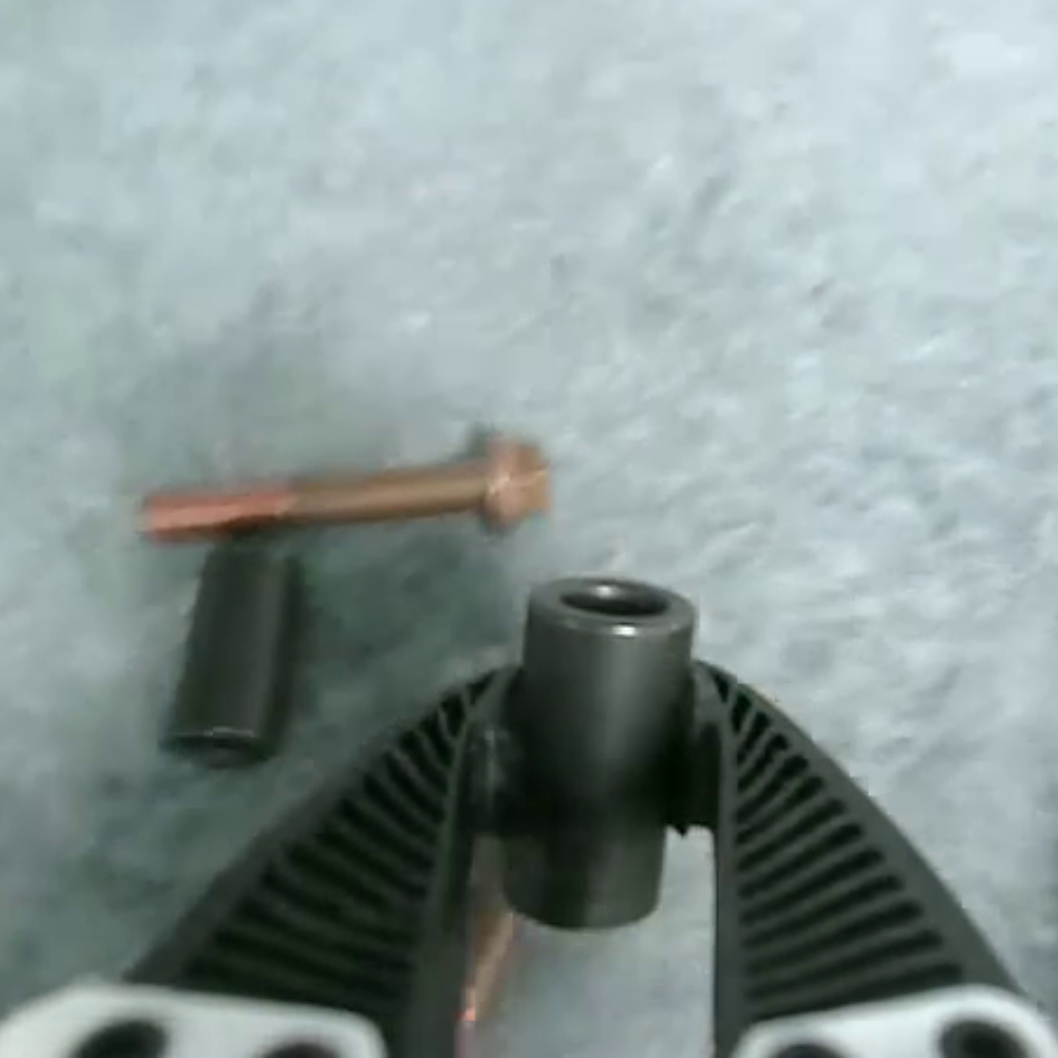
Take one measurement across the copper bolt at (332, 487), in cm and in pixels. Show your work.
Actual span ~ 7.6 cm
Edge pixels: (149, 494), (547, 480)
Span in the image = sqrt((547 - 149)**2 + (494 - 480)**2) = 398 px
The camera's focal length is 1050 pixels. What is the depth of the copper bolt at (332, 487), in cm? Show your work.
Distance = focal length * actual span / span in the image = 1050 * 7.6 / 398 = 20.1 cm
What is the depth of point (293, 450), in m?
0.211
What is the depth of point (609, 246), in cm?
24.6
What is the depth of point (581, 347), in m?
0.230
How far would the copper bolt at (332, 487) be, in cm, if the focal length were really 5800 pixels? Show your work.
Distance = focal length * actual span / span in the image = 5800 * 7.6 / 398 = 110.8 cm
